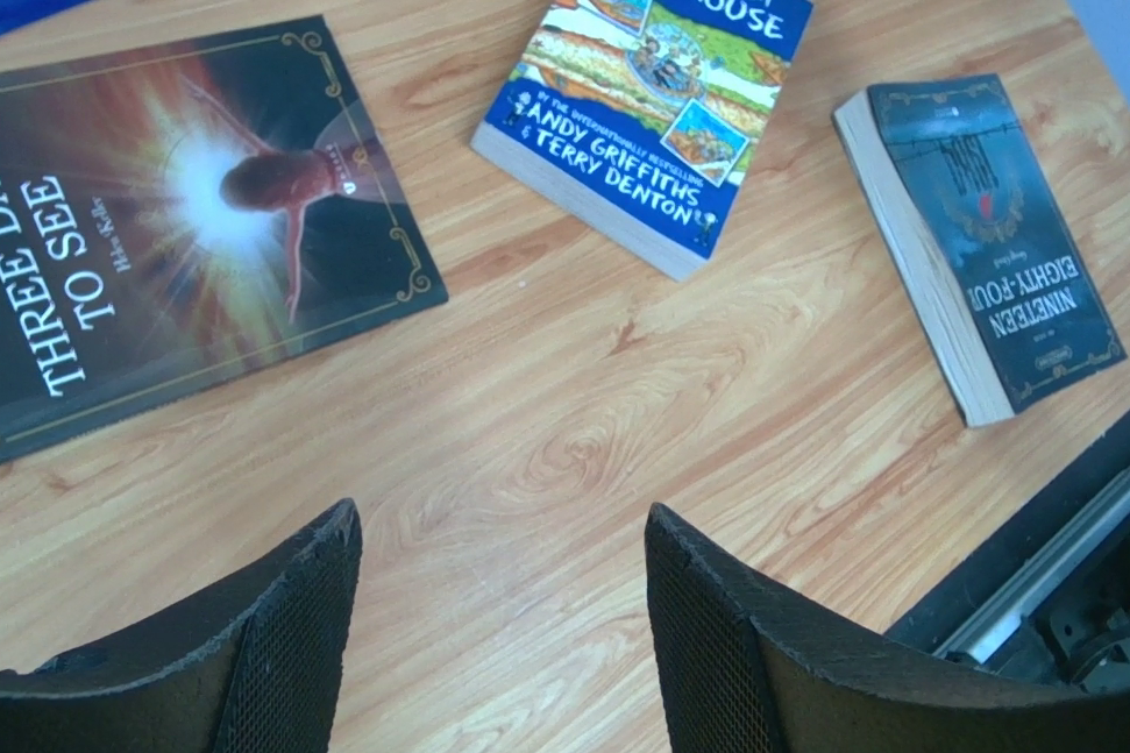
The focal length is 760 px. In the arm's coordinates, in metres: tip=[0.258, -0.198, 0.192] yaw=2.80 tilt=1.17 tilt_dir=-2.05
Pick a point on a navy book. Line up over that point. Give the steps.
Navy book: pixel (993, 269)
Spot straight below the gripper: (370, 581)
Offset right in the image: about 0.363 m
Offset up in the image: about 0.197 m
Image right, in the arm's axes = (cos(yaw), sin(yaw)) = (cos(2.80), sin(2.80)) = (-0.942, 0.335)
Image up, in the arm's axes = (-sin(yaw), cos(yaw)) = (-0.335, -0.942)
Move = offset right * image right + offset up * image up = 0.363 * (-0.942, 0.335) + 0.197 * (-0.335, -0.942) = (-0.408, -0.064) m
Goal = tip + move = (0.258, -0.198) + (-0.408, -0.064) = (-0.150, -0.262) m
Length of the move = sqrt((-0.408)^2 + (-0.064)^2) = 0.413 m
Lined up before the move (within 0.02 m)? 0.413 >= 0.02, so no
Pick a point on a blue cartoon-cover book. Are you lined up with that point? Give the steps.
Blue cartoon-cover book: pixel (637, 97)
Spot straight below the gripper: (370, 581)
Offset right in the image: about 0.118 m
Offset up in the image: about 0.248 m
Image right, in the arm's axes = (cos(yaw), sin(yaw)) = (cos(2.80), sin(2.80)) = (-0.942, 0.335)
Image up, in the arm's axes = (-sin(yaw), cos(yaw)) = (-0.335, -0.942)
Move = offset right * image right + offset up * image up = 0.118 * (-0.942, 0.335) + 0.248 * (-0.335, -0.942) = (-0.194, -0.194) m
Goal = tip + move = (0.258, -0.198) + (-0.194, -0.194) = (0.064, -0.392) m
Length of the move = sqrt((-0.194)^2 + (-0.194)^2) = 0.274 m
Lined up (within 0.02 m)? 0.274 >= 0.02, so no
